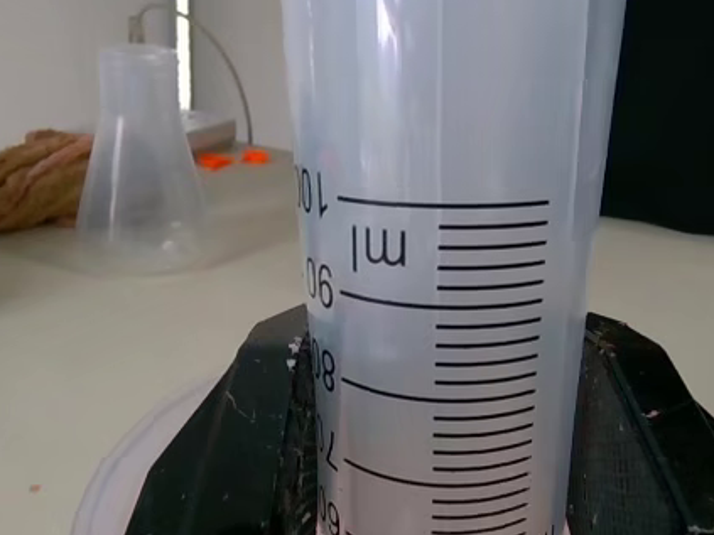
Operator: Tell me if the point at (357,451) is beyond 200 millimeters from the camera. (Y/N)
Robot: N
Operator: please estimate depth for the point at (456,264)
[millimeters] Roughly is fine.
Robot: 68 millimeters
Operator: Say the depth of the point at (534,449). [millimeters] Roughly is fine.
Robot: 77 millimeters
